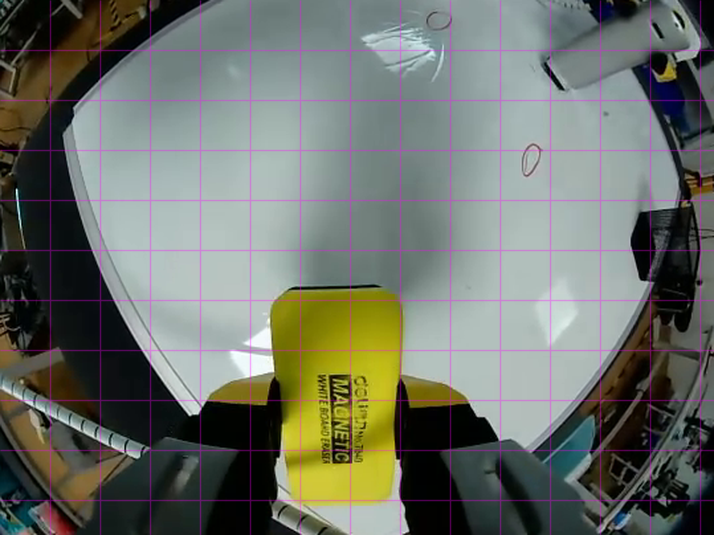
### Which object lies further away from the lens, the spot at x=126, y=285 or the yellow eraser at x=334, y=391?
the spot at x=126, y=285

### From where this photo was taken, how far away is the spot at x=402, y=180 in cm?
approximately 18.4 cm

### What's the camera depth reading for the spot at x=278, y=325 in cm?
approximately 9.7 cm

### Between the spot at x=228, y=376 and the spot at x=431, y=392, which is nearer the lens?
the spot at x=431, y=392

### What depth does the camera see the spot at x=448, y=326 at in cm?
approximately 19.2 cm

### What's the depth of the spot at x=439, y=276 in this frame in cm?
approximately 19.0 cm

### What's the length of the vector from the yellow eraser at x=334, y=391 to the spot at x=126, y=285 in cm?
approximately 18.5 cm

